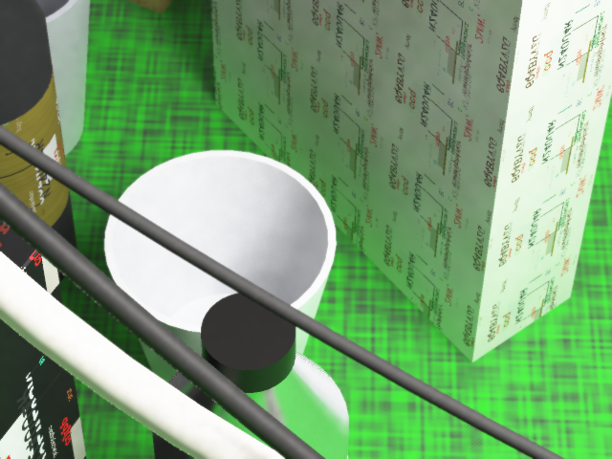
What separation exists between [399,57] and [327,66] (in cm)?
6.0

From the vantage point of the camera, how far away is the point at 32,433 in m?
0.63

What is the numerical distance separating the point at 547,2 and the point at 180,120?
0.925 feet

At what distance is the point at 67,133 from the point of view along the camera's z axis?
2.853ft

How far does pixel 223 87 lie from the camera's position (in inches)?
34.82

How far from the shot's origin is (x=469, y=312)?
790 millimetres

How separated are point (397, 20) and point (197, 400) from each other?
18.0 cm

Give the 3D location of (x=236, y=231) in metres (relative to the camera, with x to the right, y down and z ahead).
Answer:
(-0.029, 0.001, 0.805)

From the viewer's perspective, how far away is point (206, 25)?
3.064 feet

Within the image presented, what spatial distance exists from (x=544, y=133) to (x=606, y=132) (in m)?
0.18

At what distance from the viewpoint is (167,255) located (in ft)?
2.63

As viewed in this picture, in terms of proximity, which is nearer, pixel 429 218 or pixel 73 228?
pixel 429 218

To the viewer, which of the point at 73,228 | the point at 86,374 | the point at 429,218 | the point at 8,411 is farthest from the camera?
the point at 73,228

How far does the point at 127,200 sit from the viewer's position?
30.05 inches

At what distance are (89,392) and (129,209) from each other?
44.7cm

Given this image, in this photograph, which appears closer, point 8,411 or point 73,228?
point 8,411

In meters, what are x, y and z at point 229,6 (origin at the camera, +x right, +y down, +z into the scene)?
(-0.033, -0.097, 0.834)

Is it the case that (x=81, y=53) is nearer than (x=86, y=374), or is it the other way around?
(x=86, y=374)

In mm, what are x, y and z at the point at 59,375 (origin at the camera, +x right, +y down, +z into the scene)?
(-81, 48, 631)

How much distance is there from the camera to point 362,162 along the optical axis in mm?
803

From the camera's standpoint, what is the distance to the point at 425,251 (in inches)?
31.37

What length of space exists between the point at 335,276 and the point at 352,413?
0.233 feet

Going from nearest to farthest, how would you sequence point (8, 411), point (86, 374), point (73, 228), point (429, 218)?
point (86, 374)
point (8, 411)
point (429, 218)
point (73, 228)
